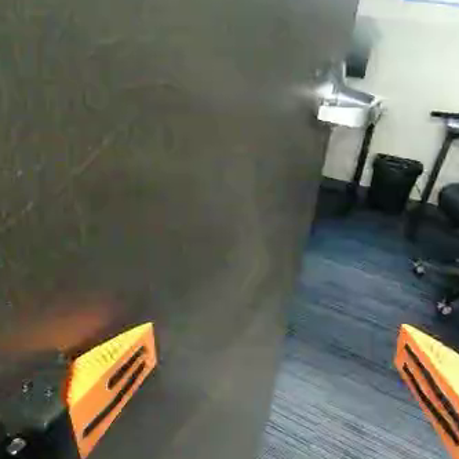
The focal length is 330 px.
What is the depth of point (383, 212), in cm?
265.0
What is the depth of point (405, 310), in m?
1.656
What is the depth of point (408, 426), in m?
1.134
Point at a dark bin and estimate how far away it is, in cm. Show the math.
Pixel: (396, 174)
Opposite edges: (389, 213), (399, 157)
Apparent span = sqrt((399 - 389)^2 + (213 - 157)^2) = 57 px
True span ≈ 43.0 cm
Depth = focal length * true span / apparent span = 330 * 43.0 / 57 = 248.9 cm
